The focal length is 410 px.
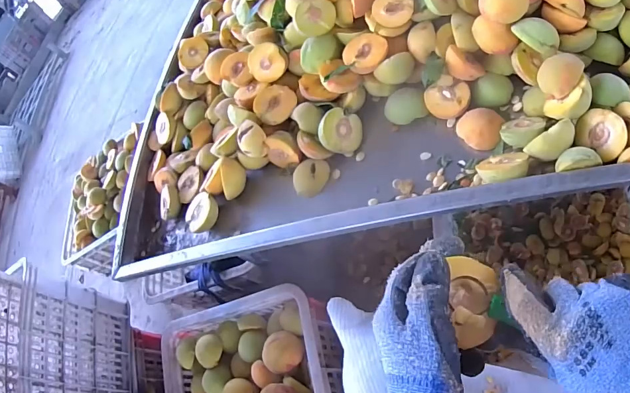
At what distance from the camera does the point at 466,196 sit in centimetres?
41.8

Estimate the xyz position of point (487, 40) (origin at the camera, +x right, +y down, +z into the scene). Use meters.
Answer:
(0.203, -0.209, 0.463)

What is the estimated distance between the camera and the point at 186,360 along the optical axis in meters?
0.753

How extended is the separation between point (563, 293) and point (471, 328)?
2.66 inches

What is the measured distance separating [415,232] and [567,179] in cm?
53.4

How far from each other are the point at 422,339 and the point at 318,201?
14.11 inches

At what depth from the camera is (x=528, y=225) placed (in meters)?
0.633

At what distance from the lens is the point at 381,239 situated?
900 mm

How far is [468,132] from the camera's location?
1.592 feet

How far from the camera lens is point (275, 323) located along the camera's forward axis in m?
0.685

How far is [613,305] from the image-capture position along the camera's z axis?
192 mm

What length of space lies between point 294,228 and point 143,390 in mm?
575

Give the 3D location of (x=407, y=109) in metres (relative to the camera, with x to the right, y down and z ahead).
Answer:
(0.121, -0.121, 0.544)

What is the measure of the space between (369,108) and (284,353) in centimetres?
40.4

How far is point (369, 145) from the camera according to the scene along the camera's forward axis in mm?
581

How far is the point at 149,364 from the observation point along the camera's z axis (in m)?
0.804

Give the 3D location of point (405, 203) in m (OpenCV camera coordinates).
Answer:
(0.103, 0.007, 0.455)
